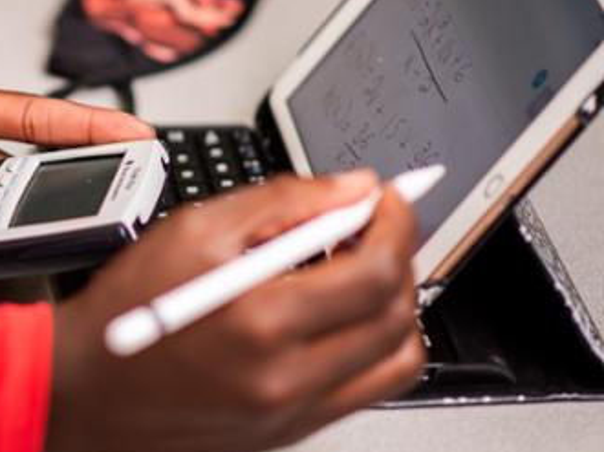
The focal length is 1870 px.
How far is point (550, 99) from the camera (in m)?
0.725
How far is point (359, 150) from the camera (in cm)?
82.7
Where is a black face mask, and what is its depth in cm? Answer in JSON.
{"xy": [169, 2], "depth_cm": 105.2}
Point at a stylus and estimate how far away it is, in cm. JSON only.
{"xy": [255, 268], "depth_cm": 64.8}
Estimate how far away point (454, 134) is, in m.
0.772
